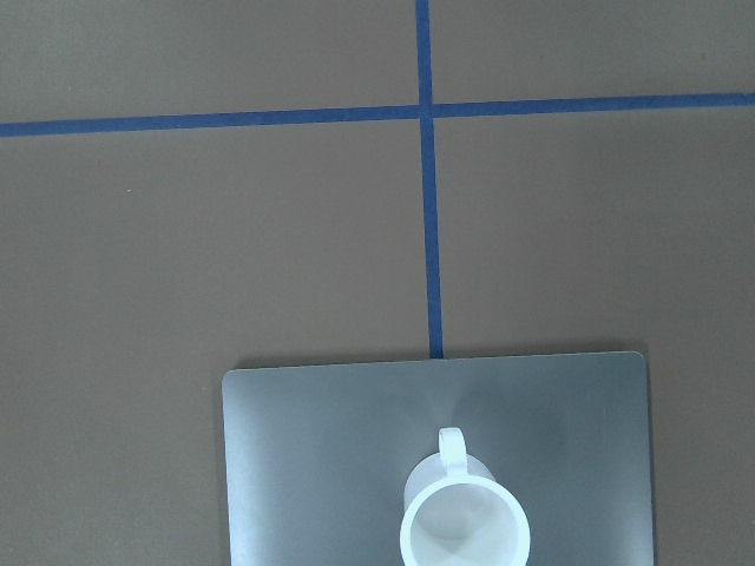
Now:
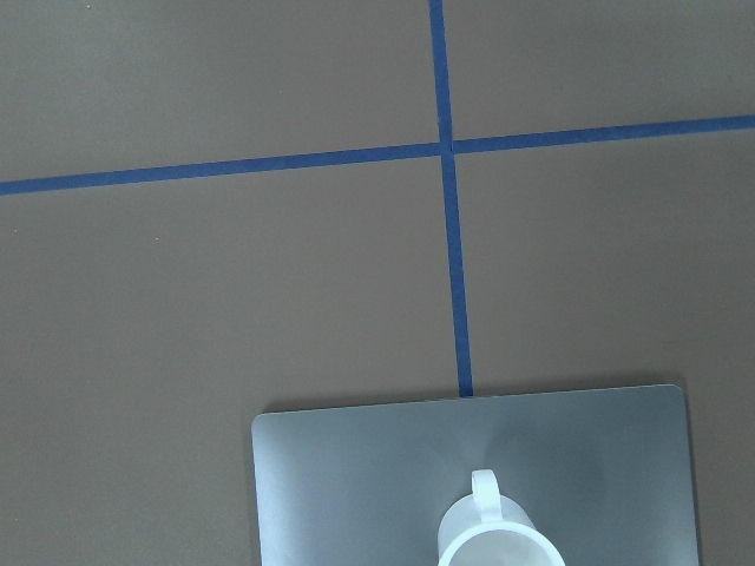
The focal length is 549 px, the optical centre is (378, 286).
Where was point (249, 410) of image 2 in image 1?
[220, 367]
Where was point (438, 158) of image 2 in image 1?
[417, 121]
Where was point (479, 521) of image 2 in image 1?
[445, 475]
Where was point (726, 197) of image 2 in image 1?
[694, 172]
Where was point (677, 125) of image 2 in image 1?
[651, 99]
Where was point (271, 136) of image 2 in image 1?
[250, 90]
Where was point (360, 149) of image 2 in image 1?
[339, 108]
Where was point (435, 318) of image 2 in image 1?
[409, 281]
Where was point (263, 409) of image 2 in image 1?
[234, 366]
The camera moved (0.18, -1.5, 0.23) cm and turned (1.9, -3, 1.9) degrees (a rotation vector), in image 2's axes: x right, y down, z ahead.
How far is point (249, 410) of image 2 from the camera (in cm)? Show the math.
Same point in image 1: (220, 367)
Lens distortion: small
Corrected for the turn = (220, 367) rotated by (-1.9, 3, -1.9) degrees = (253, 389)
Disparity in y = 389 - 410 = -21 px
Pixels from centre = 389 - 286 = 103 px
Depth = (focal length · move down - pixels from centre · move ahead) / disparity = (549 · (-1.5) - 103 · 0.23) / (-21) = (-823.5 - 23.69) / (-21) = -847.19 / (-21) = 40.3 cm
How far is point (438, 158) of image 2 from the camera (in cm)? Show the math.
Same point in image 1: (417, 121)
Lens distortion: small
Corrected for the turn = (417, 121) rotated by (-1.9, 3, -1.9) degrees = (440, 138)
Disparity in y = 138 - 158 = -20 px
Pixels from centre = 138 - 286 = -148 px
Depth = (focal length · move down - pixels from centre · move ahead) / disparity = (549 · (-1.5) - (-148) · 0.23) / (-20) = (-823.5 - (-34.04)) / (-20) = -789.46 / (-20) = 39.5 cm
